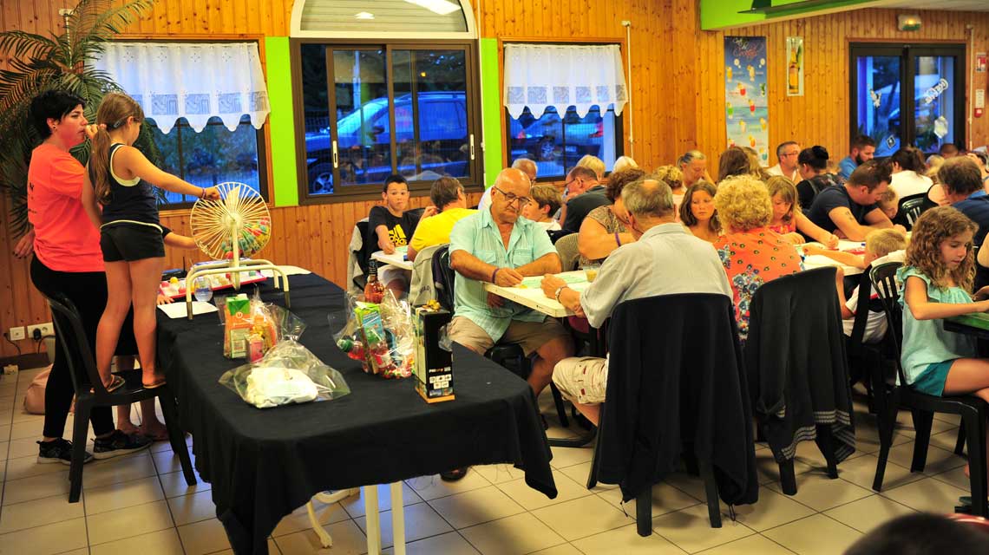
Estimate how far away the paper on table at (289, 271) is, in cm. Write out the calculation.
Endpoints: (260, 273), (311, 271)
Physical size ≈ 26.3 cm
Apparent size = √((311 − 260)² + (273 − 271)²) = 51 px
Focal length ≈ 890 px
Depth = focal length × physical size ÷ apparent size = 890 × 26.3 ÷ 51 = 459.0 cm
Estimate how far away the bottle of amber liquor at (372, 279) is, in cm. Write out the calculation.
Endpoints: (375, 260), (368, 301)
Physical size ≈ 13.5 cm
Apparent size = √((375 − 368)² + (301 − 260)²) = 42 px
Depth = focal length × physical size ÷ apparent size = 890 × 13.5 ÷ 42 = 286.1 cm
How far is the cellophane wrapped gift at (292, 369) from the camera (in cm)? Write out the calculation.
Endpoints: (220, 383), (334, 369)
Physical size ≈ 31.1 cm
Apparent size = √((334 − 220)² + (383 − 369)²) = 115 px
Depth = focal length × physical size ÷ apparent size = 890 × 31.1 ÷ 115 = 240.7 cm
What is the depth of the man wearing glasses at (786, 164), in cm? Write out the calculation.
Endpoints: (793, 141), (793, 182)
Physical size ≈ 32.6 cm
Apparent size = 182 − 141 = 41 px
Depth = focal length × physical size ÷ apparent size = 890 × 32.6 ÷ 41 = 707.7 cm
